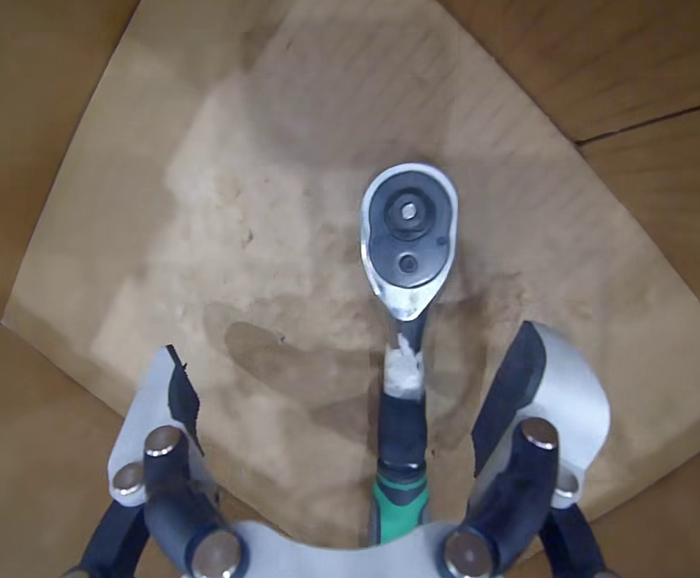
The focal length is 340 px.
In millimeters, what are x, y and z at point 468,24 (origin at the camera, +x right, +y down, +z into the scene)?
(35, -79, 101)

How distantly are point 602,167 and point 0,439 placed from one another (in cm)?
24.3

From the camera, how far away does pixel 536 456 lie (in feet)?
0.223

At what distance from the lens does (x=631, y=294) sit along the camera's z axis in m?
0.120

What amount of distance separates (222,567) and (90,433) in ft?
0.458

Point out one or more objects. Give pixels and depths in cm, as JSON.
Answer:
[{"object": "box floor", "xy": [256, 209], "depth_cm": 12.9}, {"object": "ratchet wrench", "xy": [410, 240], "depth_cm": 10.8}]

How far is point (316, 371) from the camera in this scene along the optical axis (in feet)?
0.476

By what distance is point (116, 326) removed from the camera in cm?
15.1

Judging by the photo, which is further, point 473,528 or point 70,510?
point 70,510

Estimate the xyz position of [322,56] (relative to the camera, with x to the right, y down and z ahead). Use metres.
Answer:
(-0.009, -0.076, 0.112)

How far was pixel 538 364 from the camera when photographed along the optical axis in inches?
3.25

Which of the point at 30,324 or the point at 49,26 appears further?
the point at 30,324

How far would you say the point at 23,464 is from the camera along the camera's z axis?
0.410 ft

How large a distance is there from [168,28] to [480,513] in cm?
16.9

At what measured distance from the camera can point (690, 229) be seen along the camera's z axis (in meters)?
0.092

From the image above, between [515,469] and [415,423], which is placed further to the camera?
[415,423]

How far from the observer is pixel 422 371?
0.128 m

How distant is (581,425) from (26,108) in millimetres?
184
